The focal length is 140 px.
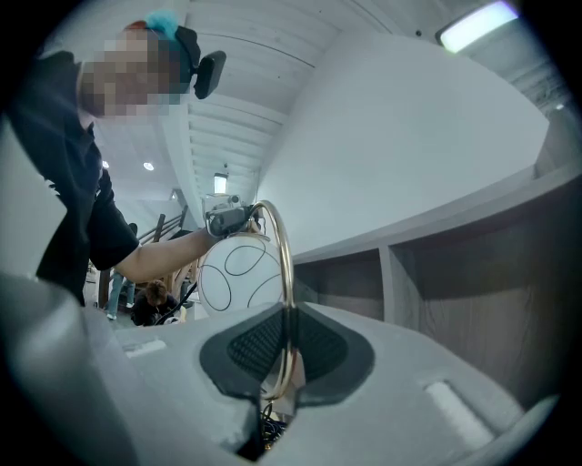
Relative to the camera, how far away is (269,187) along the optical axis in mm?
1353

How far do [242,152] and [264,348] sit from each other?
228.2 centimetres

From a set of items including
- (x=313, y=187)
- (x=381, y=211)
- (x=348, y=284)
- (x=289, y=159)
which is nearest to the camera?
(x=381, y=211)

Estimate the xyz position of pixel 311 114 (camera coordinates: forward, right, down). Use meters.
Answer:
(0.731, 0.128, -0.777)

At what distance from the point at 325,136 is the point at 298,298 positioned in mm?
701

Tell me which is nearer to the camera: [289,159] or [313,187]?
[313,187]

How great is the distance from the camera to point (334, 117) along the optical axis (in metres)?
0.51

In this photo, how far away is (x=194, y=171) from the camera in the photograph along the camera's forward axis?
2010 millimetres

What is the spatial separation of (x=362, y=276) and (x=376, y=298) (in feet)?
0.21

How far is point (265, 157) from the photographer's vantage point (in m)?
1.83

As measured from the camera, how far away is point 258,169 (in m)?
2.19

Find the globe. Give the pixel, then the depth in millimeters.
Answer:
[239, 272], 158 millimeters

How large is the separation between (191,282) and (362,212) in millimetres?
4321

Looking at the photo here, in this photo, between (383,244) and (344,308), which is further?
(344,308)

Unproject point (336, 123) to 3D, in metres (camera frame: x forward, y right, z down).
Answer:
(0.500, 0.196, -0.487)

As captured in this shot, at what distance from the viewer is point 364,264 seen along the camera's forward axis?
12.51 inches

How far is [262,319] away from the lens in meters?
0.08

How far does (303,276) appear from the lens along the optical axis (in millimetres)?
435
